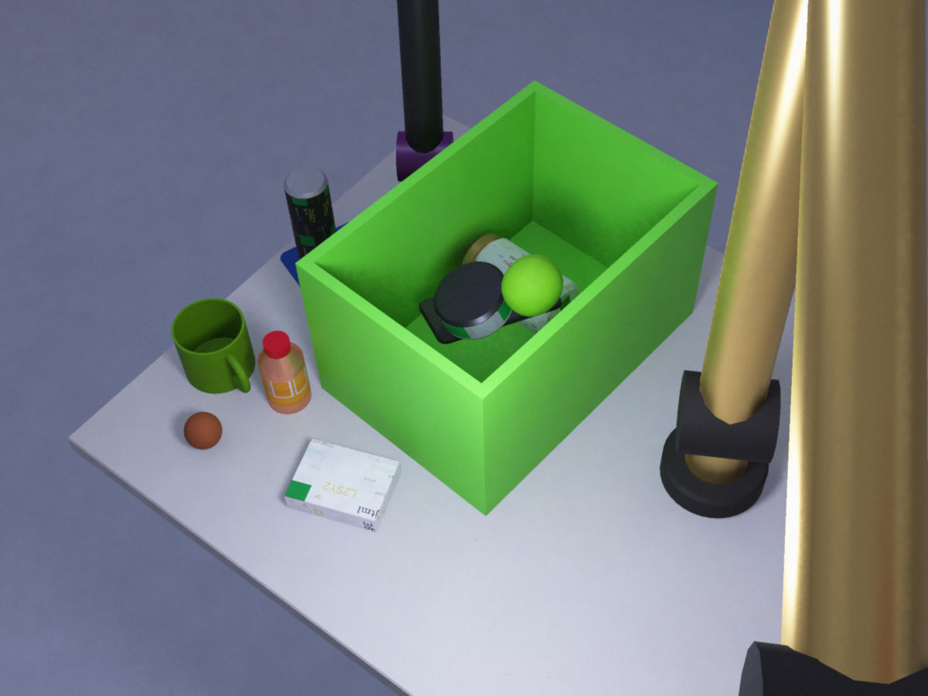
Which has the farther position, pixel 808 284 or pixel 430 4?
pixel 430 4

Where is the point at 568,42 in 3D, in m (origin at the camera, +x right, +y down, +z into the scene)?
(0.247, -0.725, 2.831)

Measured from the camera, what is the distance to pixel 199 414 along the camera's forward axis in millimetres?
1335

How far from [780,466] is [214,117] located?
178.6cm

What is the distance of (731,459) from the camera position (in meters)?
1.231

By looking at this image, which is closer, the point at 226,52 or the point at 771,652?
the point at 771,652

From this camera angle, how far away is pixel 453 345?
1.434 meters

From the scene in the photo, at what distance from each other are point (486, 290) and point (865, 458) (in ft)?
2.459

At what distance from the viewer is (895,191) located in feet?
2.036

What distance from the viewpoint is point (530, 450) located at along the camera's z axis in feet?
4.228

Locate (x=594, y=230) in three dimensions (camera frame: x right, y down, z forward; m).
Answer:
(0.161, -0.146, 1.473)

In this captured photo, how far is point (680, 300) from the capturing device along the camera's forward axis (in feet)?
4.583

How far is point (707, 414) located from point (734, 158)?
151.0 centimetres

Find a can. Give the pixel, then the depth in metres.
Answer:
[309, 208], 1.426 metres

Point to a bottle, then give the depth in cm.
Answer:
(284, 373), 132.4 cm

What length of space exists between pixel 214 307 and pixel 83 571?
820 millimetres

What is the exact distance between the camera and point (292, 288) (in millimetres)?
1500

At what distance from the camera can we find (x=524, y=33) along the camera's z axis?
285.7cm

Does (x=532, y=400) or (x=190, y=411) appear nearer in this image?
(x=532, y=400)
